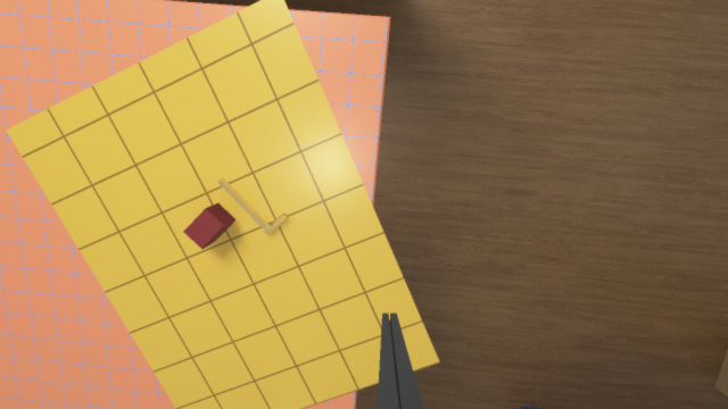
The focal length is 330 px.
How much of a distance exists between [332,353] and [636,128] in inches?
42.65

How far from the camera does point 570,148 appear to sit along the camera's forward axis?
985mm

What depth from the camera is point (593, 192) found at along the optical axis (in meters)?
1.008

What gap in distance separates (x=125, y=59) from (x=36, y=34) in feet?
0.306

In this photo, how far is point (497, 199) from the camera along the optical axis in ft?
3.363

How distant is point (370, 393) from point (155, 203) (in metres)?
1.089

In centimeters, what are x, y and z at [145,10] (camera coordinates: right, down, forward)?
(-21.8, -19.3, 33.0)

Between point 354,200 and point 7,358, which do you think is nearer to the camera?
point 354,200

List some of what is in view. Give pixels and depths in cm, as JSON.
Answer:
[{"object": "hex key", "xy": [251, 211], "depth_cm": 36.0}, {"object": "block", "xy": [209, 225], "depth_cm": 34.0}]

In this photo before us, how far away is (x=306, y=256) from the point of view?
0.374 metres

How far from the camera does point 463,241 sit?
1057 mm

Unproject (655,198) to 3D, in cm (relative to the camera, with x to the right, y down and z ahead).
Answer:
(88.3, -1.9, 100.4)

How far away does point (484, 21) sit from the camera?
92.7 centimetres

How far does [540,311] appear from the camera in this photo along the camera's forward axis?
1.093 meters

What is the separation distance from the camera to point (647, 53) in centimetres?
92.5

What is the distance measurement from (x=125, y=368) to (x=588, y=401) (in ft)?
4.567

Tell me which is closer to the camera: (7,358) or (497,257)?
(7,358)

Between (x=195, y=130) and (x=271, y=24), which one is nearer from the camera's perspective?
(x=271, y=24)
